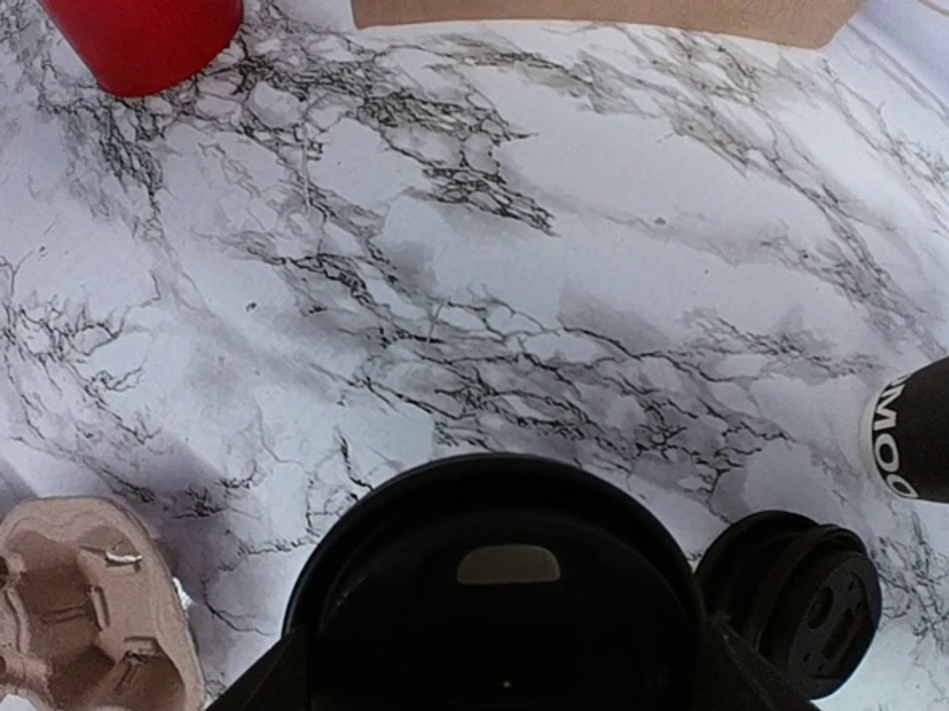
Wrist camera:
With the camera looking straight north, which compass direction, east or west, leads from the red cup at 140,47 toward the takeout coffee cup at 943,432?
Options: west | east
east
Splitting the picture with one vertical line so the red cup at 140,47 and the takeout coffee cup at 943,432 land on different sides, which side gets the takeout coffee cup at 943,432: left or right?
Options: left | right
right
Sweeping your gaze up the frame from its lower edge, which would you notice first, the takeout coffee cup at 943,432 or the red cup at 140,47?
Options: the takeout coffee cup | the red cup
the takeout coffee cup
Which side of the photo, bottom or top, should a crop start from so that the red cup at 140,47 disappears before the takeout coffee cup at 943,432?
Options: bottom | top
top
